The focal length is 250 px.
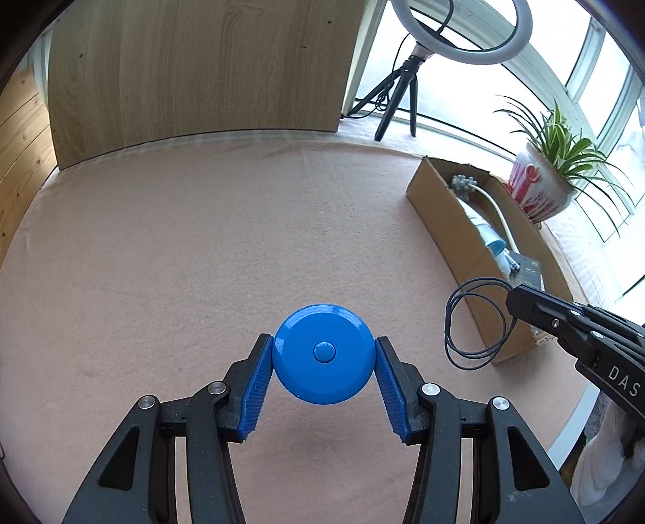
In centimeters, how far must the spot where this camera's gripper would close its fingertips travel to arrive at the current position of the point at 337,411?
6.9

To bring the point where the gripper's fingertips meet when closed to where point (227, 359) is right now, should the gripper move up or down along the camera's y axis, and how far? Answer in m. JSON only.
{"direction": "down", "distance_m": 0.026}

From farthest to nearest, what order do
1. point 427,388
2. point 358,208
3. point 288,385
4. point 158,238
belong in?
1. point 358,208
2. point 158,238
3. point 288,385
4. point 427,388

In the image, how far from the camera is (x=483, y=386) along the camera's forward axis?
7.34 inches

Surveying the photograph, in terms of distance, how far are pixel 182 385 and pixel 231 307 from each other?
0.073 m

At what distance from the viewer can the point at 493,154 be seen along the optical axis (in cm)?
62.3

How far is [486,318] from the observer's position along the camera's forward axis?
208 millimetres

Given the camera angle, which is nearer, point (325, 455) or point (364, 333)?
point (364, 333)

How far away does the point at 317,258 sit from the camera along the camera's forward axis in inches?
8.88

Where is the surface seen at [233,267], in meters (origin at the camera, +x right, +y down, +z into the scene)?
(-0.077, -0.006, 0.203)

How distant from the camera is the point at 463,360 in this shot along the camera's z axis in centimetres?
19.8

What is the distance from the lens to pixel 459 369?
19.3cm

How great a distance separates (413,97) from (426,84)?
16.3 centimetres

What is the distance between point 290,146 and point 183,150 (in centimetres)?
15.8

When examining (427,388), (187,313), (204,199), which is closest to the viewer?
(427,388)

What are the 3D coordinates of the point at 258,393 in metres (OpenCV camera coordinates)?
(-0.026, 0.047, 0.089)

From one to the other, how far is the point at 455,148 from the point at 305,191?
0.486m

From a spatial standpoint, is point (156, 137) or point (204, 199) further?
point (156, 137)

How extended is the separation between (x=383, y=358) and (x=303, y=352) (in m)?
0.035

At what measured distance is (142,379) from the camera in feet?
0.443

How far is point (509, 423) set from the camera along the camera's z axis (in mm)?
50

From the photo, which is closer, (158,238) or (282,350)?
(282,350)

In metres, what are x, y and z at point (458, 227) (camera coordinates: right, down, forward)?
(0.142, -0.050, 0.232)

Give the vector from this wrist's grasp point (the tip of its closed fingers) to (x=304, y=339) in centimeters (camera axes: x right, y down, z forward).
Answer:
(-0.8, -0.5, -2.2)

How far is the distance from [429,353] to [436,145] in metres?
0.496

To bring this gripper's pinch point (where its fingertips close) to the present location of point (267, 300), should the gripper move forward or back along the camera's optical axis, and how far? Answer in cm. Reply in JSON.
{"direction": "forward", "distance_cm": 6.3}

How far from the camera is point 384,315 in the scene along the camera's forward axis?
0.209 metres
